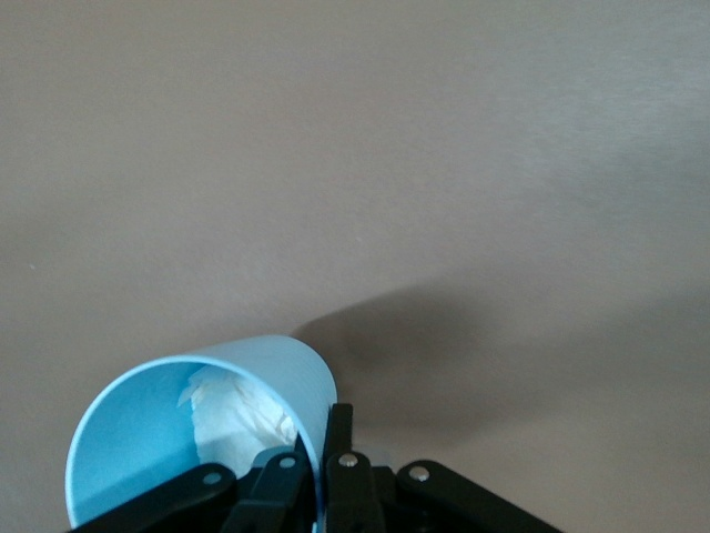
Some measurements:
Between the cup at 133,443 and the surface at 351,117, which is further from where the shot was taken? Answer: the surface at 351,117
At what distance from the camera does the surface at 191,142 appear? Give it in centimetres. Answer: 22.7 centimetres
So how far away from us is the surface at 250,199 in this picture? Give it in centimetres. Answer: 22.2 centimetres
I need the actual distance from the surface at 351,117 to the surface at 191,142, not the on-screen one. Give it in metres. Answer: 0.088 metres
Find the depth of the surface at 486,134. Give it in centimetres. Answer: 19.5 centimetres
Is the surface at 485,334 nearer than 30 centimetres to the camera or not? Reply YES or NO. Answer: YES
